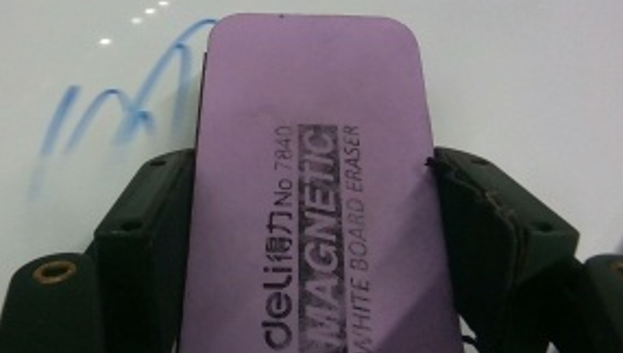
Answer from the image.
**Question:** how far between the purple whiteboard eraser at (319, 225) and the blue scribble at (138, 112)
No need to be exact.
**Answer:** 8 cm

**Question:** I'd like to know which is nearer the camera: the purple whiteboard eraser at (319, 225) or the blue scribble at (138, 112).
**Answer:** the purple whiteboard eraser

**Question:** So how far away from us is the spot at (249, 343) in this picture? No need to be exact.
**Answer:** 8 cm

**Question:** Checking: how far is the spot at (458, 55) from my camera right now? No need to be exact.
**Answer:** 15 cm

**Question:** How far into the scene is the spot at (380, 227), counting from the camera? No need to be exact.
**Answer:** 9 cm

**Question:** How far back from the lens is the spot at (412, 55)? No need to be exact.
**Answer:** 10 cm

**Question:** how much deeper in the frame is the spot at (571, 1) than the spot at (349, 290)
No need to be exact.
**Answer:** 9 cm

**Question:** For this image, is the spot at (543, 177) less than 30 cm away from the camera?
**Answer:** yes

